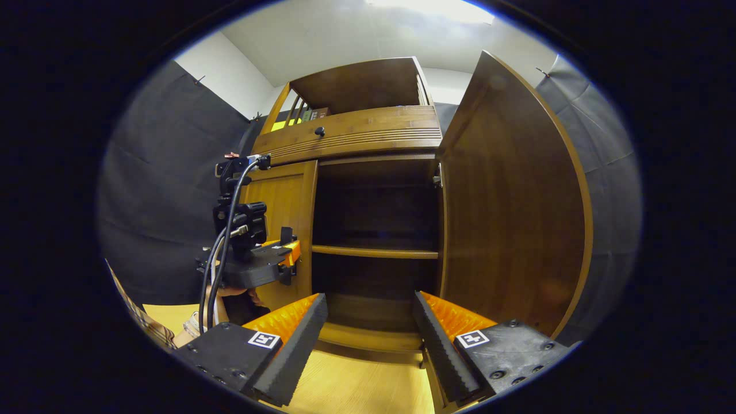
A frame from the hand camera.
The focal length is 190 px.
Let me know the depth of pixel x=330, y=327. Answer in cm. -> 44.4 cm.
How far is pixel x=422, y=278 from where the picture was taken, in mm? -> It's about 667 mm away.
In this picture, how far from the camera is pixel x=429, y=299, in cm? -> It's roughly 12.7 cm from the lens.
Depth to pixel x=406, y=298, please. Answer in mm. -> The camera is 660 mm from pixel x=406, y=298.
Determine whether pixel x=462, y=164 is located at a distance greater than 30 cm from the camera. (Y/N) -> N
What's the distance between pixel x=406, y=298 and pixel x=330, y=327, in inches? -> My estimate is 13.6 in.
